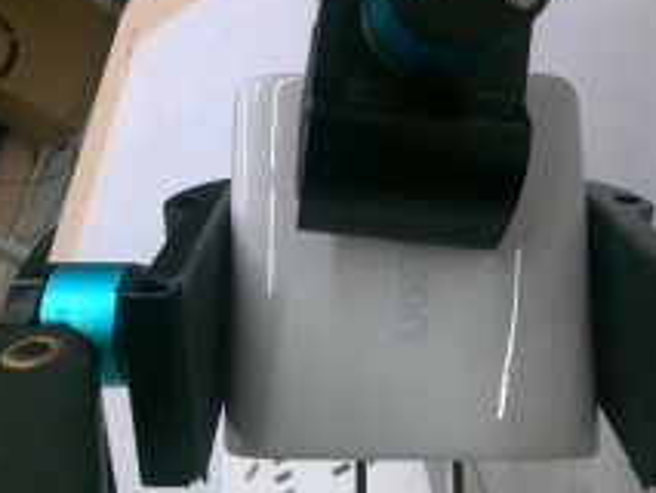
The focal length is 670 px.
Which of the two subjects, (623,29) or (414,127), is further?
(623,29)

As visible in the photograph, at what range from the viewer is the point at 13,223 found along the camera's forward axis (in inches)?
96.53

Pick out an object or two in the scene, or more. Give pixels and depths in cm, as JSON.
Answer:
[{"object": "charger", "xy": [404, 303], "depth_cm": 8.6}]

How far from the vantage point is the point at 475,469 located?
0.697 ft

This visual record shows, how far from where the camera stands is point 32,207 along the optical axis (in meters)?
2.413

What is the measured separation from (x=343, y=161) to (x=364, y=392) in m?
0.031

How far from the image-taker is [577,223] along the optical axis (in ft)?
0.283

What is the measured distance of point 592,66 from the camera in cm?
24.0

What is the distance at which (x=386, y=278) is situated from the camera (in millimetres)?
87

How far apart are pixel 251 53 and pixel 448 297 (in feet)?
1.181

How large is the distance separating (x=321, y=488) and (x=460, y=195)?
16.2 centimetres

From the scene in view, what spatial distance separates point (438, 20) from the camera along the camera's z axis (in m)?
0.066

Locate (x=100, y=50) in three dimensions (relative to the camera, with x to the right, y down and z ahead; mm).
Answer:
(-886, -763, 2596)

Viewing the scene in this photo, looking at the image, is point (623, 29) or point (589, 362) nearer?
point (589, 362)

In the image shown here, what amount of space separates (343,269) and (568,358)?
32 mm

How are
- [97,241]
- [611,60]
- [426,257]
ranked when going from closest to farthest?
1. [426,257]
2. [611,60]
3. [97,241]

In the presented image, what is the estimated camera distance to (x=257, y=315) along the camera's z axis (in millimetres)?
85

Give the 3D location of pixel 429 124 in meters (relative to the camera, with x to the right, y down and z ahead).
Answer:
(0.011, -0.014, 0.074)
